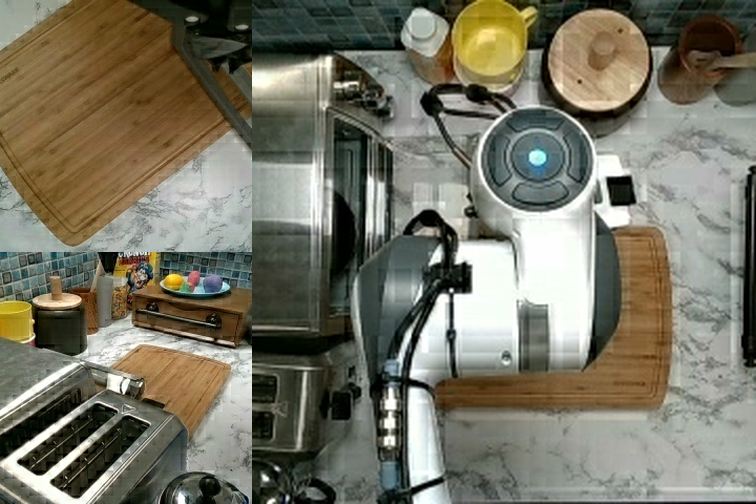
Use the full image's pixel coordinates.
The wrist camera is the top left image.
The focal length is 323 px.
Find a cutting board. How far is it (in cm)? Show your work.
Location: (98, 110)
Opposite edges: (4, 172), (174, 51)
Size in the image = sqrt((174 - 4)^2 + (172 - 51)^2) = 209 px
Physical size: about 29.3 cm
Depth = focal length * physical size / size in the image = 323 * 29.3 / 209 = 45.3 cm
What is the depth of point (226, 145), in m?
0.462
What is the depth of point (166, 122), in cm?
45.1
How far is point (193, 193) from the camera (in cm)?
45.3
